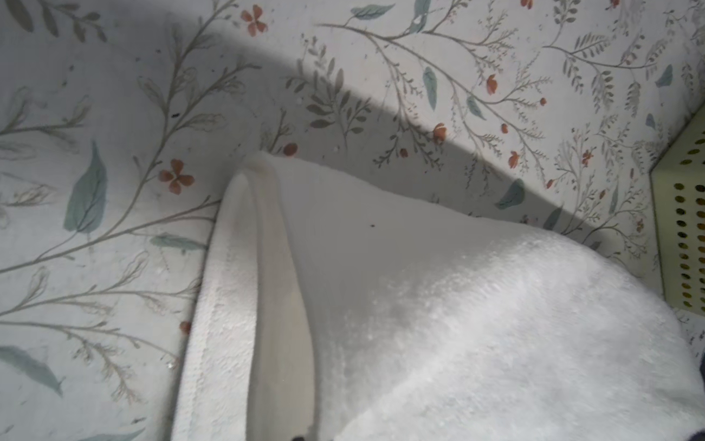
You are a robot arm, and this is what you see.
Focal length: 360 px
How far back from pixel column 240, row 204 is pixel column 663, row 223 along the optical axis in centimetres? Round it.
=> about 26 cm
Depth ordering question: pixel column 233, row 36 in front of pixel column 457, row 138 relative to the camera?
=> yep
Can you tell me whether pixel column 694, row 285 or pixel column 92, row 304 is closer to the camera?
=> pixel column 92, row 304
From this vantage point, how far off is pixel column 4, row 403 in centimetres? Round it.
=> about 13 cm
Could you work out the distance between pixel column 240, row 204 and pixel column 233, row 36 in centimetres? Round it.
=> about 7 cm
